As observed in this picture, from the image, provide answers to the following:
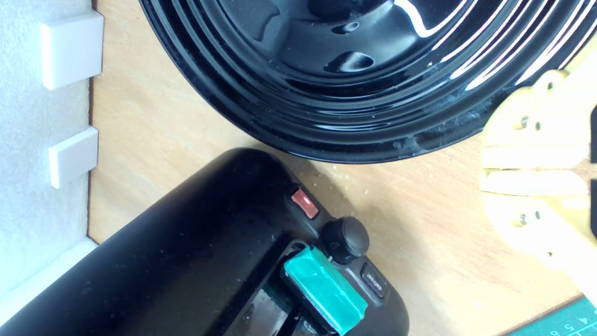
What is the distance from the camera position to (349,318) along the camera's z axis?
0.21m
